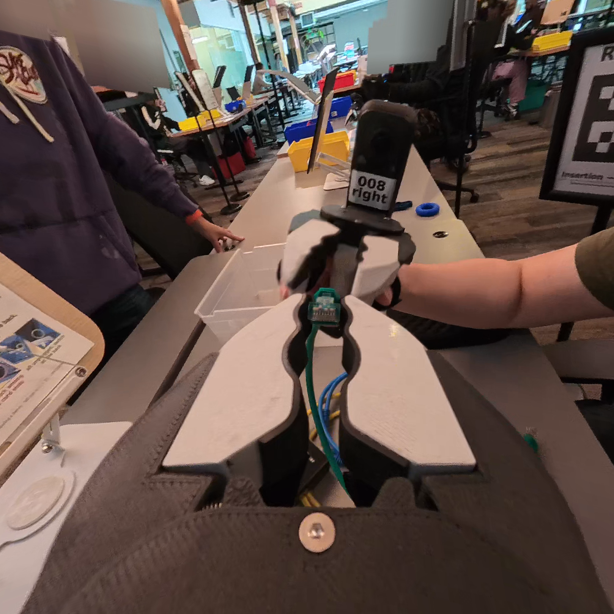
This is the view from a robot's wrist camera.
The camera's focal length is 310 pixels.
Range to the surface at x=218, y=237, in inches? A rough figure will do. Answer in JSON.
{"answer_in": 38}

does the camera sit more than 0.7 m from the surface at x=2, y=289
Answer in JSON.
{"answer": false}

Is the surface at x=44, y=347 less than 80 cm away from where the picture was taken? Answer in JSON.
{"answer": true}

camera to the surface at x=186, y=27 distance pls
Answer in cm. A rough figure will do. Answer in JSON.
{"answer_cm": 518}

